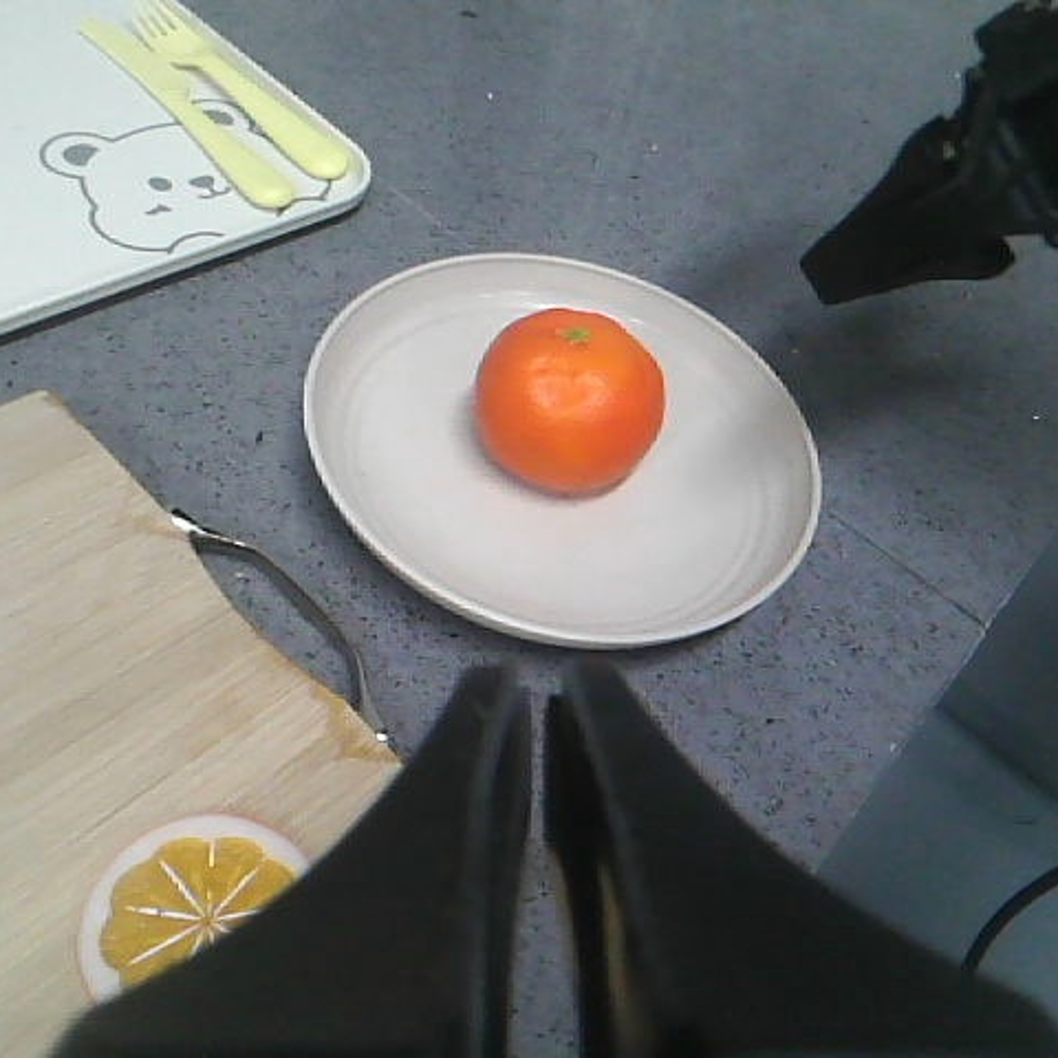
**Question:** The orange @ (569,391) width (cm)?
**Answer:** It's about 6.9 cm across.

**Question:** Which is at less depth: the white bear tray or the orange @ (569,391)?
**Answer:** The orange is in front.

